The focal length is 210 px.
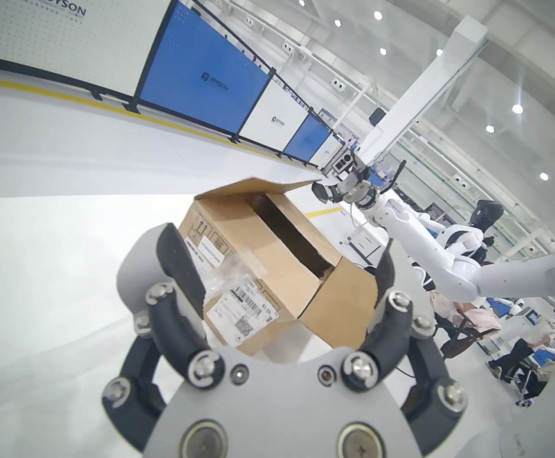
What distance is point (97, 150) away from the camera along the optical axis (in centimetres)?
132.4

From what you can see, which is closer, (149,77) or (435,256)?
(435,256)

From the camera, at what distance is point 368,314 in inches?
13.39

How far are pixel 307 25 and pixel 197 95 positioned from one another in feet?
18.893

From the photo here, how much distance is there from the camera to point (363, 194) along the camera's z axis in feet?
1.634

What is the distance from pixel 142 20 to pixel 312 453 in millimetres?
2531

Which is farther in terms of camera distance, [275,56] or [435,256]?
[275,56]

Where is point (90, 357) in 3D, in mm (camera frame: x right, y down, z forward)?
(-240, 160, 240)

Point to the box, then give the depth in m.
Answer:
(261, 254), 0.318 m

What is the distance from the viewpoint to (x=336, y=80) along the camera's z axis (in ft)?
19.064

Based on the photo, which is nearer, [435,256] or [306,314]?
[306,314]

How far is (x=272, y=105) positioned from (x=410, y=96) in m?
3.461

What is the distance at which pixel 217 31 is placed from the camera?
1.879 m

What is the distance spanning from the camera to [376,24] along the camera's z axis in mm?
4635

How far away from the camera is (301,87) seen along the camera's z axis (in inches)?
238.89

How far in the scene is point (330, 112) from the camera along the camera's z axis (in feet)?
19.804

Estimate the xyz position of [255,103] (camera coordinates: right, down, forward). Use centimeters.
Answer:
(-38.3, -174.1, 282.6)

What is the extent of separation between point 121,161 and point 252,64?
191.0 centimetres
